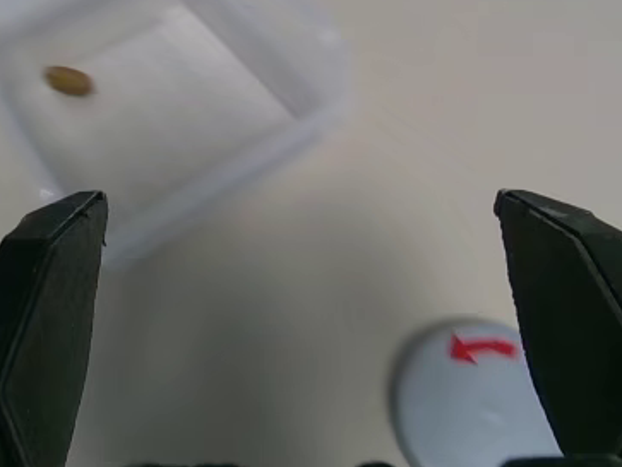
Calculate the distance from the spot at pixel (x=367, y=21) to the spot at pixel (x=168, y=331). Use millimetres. 155 millimetres
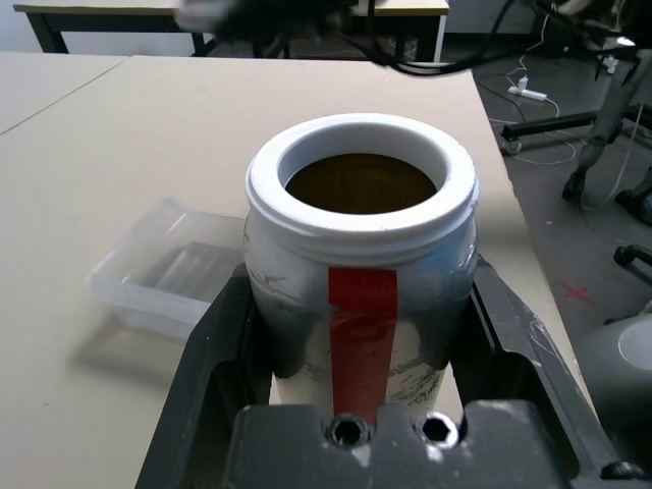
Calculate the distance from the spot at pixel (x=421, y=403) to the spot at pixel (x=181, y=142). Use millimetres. 445 millimetres
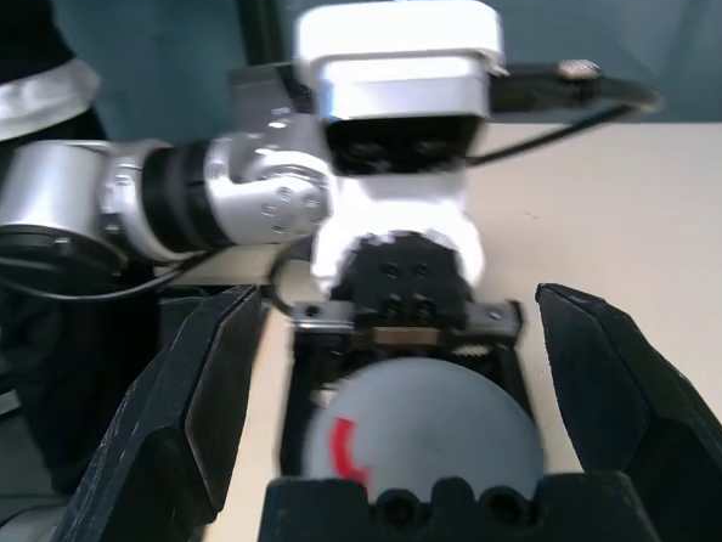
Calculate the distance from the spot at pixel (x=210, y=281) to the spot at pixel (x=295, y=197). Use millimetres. 1041 millimetres
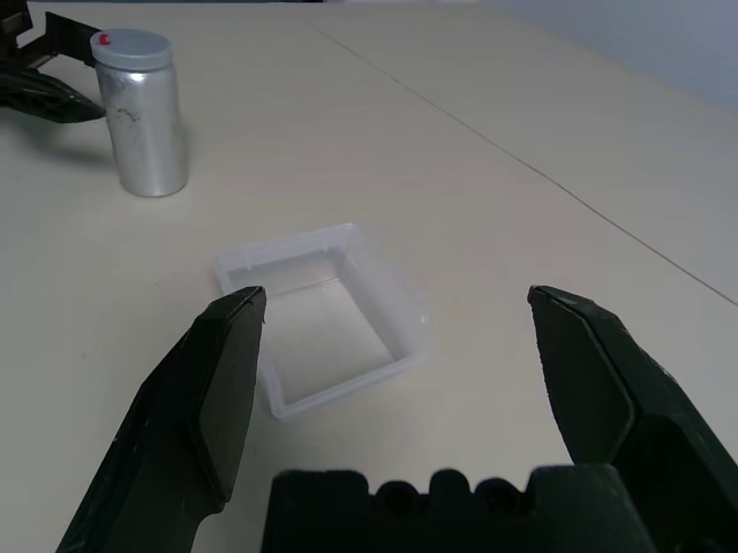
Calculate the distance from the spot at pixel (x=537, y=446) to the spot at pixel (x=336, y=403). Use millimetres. 124 millimetres
